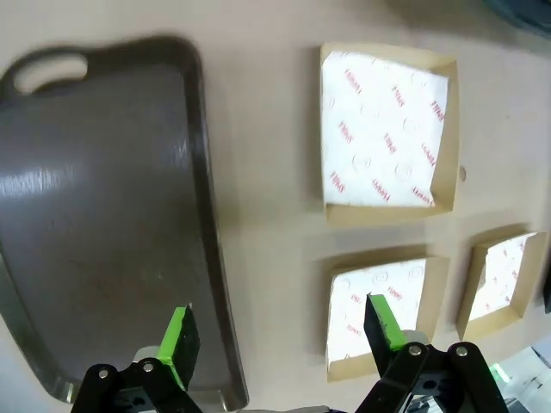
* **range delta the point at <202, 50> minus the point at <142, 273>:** -50 millimetres
